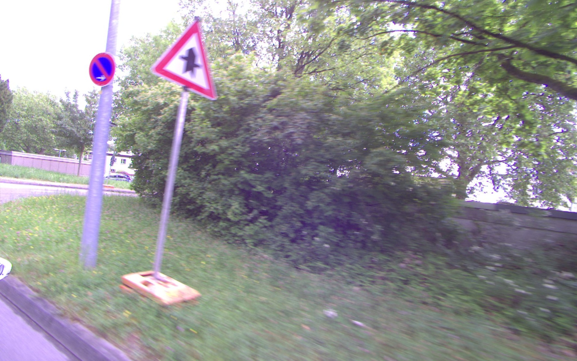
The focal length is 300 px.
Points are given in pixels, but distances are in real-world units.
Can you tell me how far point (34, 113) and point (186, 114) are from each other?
269ft

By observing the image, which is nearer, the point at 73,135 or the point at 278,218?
the point at 278,218

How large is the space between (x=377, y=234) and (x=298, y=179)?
173 centimetres

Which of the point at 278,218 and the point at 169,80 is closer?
the point at 169,80

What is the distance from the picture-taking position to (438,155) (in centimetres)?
486

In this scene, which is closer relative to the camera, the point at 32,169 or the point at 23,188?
the point at 23,188

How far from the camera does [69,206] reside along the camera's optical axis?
8.05 metres

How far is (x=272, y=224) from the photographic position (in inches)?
262

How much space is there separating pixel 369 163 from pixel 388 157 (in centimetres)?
30

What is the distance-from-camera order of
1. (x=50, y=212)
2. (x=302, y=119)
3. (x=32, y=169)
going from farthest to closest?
(x=32, y=169) > (x=50, y=212) > (x=302, y=119)

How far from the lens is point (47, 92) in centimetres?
7147

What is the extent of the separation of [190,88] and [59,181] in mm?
23240

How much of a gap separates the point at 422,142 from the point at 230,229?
15.8 feet

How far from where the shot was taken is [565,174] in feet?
66.1

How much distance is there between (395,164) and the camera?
4.60 m

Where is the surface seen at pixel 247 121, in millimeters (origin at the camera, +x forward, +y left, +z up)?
(6385, 916, 1378)

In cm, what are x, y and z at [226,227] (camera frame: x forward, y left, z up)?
(657, 140, -82)

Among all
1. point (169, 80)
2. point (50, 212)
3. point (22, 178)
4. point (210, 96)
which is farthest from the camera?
point (22, 178)

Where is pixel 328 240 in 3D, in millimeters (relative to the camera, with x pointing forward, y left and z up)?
(5135, -662, -867)

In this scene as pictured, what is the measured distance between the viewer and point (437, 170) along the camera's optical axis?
5724mm

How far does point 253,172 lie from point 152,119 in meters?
3.61

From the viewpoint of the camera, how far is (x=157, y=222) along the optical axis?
7.19 m

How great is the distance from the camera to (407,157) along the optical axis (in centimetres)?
504
